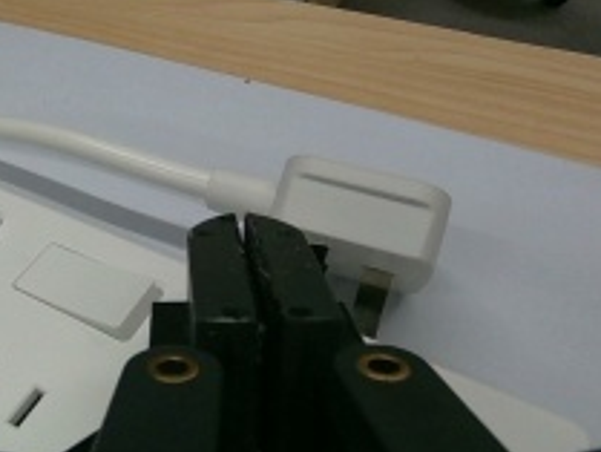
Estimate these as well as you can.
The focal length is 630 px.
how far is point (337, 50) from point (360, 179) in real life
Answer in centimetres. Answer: My estimate is 15.6 centimetres.
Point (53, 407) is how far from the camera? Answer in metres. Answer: Depth: 0.104 metres.
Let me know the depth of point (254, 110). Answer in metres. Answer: Looks like 0.208 metres.
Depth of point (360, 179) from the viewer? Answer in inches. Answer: Its depth is about 5.2 inches.
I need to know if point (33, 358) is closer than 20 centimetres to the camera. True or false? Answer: true
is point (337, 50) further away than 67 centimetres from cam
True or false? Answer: false
